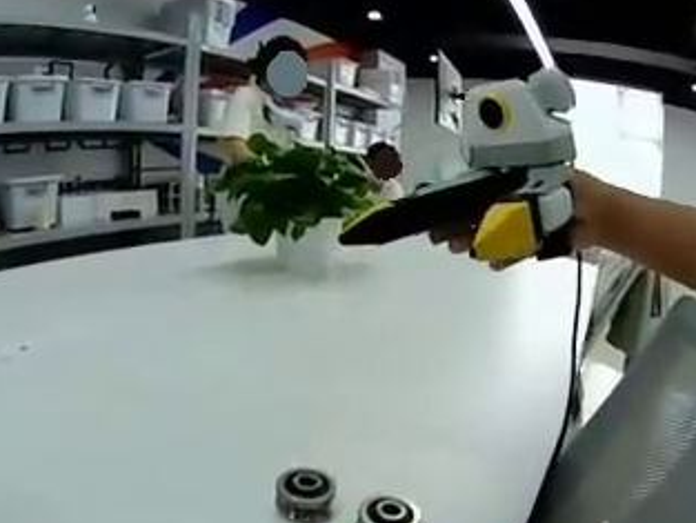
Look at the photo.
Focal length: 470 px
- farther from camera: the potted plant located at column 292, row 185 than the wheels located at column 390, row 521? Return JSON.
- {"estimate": true}
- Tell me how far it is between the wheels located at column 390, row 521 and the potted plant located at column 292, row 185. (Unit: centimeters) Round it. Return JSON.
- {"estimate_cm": 79}
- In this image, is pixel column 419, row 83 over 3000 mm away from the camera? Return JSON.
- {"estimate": true}
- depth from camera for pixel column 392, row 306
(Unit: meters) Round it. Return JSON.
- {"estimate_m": 0.83}
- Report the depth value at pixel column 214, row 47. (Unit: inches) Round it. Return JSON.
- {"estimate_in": 108}
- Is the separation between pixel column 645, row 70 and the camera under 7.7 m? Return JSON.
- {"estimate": true}
